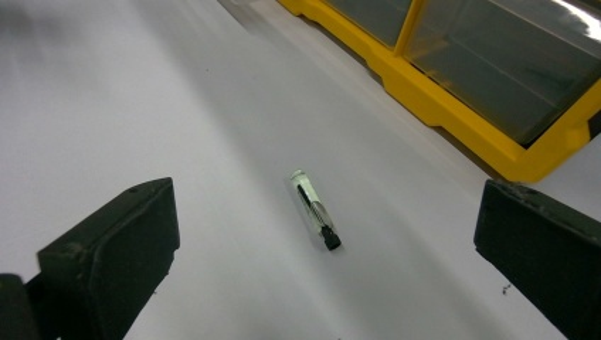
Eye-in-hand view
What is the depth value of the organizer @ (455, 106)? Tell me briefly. I'd say 21.5 cm.
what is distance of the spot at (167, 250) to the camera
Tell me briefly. Looks like 8.3 cm.
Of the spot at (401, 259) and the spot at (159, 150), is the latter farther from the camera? yep
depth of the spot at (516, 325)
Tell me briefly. Estimated at 15.2 cm.
